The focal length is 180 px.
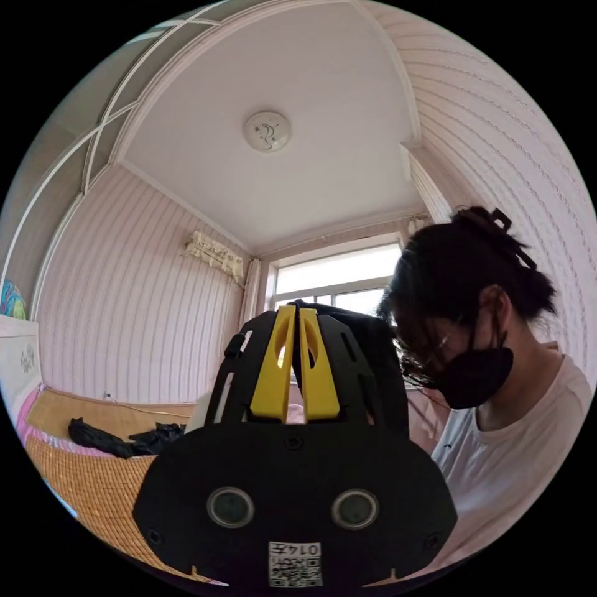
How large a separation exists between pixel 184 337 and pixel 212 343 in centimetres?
52.5

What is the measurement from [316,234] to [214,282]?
195.6 centimetres

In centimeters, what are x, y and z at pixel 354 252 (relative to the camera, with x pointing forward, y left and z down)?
(292.4, -95.0, -91.1)

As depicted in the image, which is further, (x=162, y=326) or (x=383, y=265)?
(x=383, y=265)

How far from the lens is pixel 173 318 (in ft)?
6.759

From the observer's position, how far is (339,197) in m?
2.277

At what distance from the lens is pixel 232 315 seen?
118.70 inches

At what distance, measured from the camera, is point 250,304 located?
3.142m

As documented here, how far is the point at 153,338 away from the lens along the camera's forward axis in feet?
5.794

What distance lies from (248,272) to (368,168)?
2.750m

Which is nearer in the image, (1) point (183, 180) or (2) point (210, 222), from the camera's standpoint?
(1) point (183, 180)

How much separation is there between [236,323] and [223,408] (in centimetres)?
326.1

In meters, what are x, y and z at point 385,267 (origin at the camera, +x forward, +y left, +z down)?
(2.633, -1.389, -0.602)

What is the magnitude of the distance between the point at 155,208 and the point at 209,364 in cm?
251.6

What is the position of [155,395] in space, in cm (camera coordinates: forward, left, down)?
(163.1, 188.1, 118.7)

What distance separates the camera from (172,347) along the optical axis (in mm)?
1995

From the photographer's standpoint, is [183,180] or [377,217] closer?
[183,180]

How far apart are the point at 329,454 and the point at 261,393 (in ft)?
0.117

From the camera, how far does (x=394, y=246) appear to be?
8.659 ft

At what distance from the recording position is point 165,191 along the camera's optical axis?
1.832 m

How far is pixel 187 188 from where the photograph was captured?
75.67 inches
